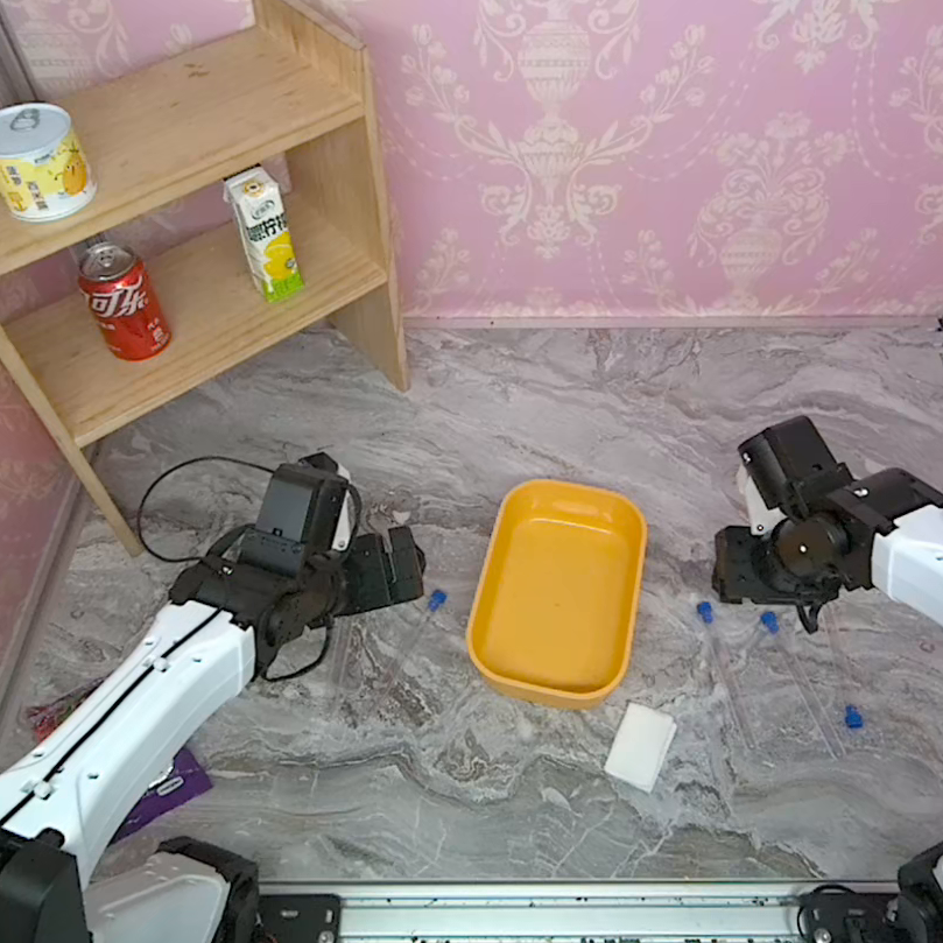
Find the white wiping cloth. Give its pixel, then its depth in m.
(644, 739), 0.863 m
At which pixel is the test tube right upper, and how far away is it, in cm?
(769, 619), 94.7 cm
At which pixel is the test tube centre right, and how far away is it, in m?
(704, 611), 0.948 m
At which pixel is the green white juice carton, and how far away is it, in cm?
(255, 198), 86.5 cm
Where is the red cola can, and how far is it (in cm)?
(115, 280), 82.1 cm
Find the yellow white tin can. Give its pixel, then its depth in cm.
(34, 154), 67.5 cm
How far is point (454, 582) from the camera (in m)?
0.983
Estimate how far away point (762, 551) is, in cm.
75.8
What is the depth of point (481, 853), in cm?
80.1
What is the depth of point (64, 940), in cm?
41.9
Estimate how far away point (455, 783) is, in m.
0.844
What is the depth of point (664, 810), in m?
0.825
